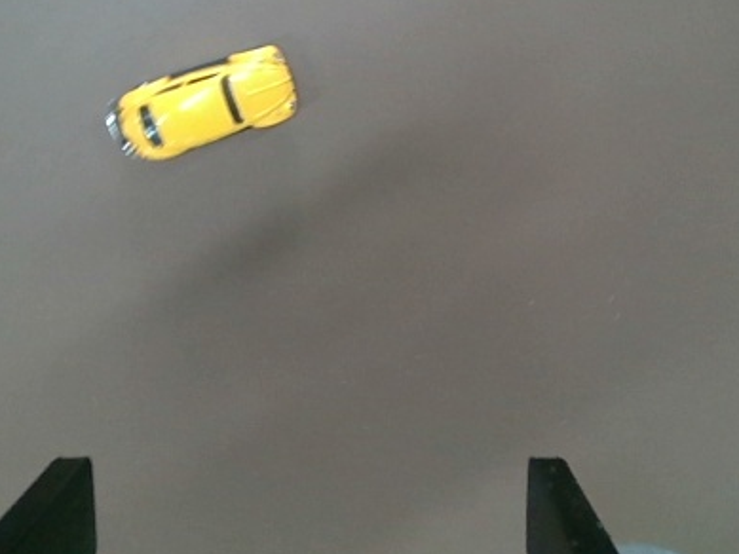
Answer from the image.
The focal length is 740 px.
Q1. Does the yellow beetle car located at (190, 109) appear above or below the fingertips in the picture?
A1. Above.

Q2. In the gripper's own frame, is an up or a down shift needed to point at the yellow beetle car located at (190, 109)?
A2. Up.

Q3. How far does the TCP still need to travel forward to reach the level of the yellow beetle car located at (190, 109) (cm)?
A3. 27.5 cm.

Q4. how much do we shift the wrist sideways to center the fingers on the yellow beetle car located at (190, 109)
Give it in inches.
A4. Left 3.5 in.

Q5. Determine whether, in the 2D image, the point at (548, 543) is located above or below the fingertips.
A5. Below.

